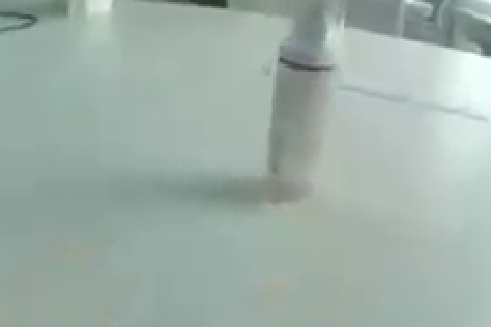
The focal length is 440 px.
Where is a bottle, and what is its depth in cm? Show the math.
Position in the image: (311, 50)
Opposite edges: (274, 93), (331, 102)
Apparent size = √((331 - 274)² + (102 - 93)²) = 58 px
True size ≈ 3.3 cm
Distance = focal length · true size / apparent size = 440 · 3.3 / 58 = 25.0 cm
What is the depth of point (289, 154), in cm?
25.5
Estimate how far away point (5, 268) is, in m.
0.189
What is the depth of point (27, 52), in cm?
59.3
